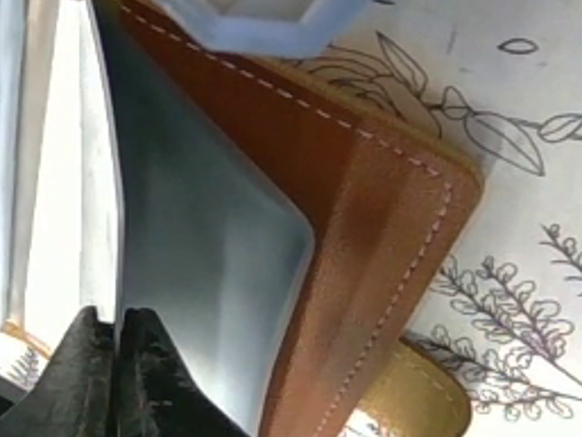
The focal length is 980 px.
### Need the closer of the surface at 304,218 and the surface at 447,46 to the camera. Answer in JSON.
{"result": "surface at 447,46"}

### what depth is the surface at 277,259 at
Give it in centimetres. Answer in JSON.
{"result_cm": 15.5}

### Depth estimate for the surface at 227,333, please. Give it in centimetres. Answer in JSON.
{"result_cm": 16.9}

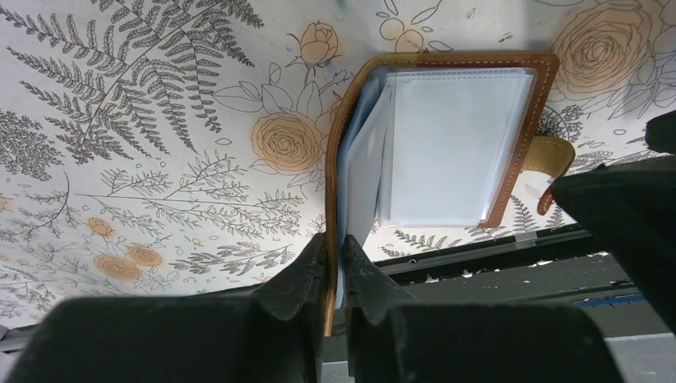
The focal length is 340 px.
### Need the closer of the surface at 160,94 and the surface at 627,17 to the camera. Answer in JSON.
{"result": "surface at 627,17"}

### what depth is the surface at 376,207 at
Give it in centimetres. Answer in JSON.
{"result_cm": 19.6}

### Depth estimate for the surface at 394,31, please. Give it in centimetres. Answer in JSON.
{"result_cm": 14.2}

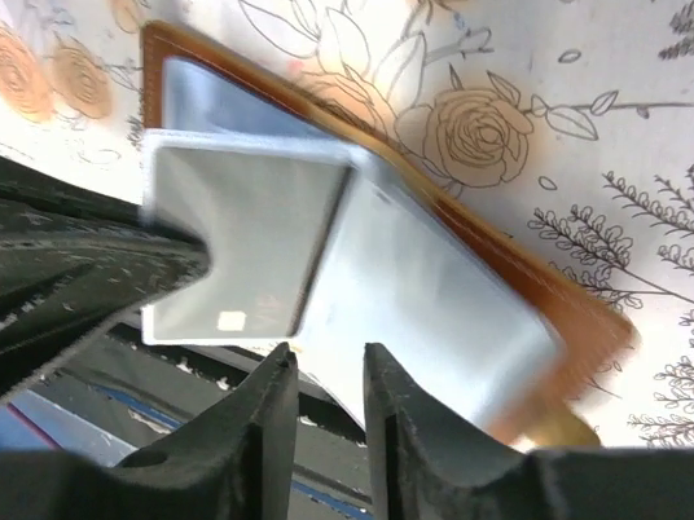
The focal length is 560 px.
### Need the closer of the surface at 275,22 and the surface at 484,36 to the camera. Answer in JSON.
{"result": "surface at 484,36"}

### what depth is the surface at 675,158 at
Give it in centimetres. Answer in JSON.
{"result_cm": 12.0}

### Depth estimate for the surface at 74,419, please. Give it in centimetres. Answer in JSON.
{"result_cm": 43.2}

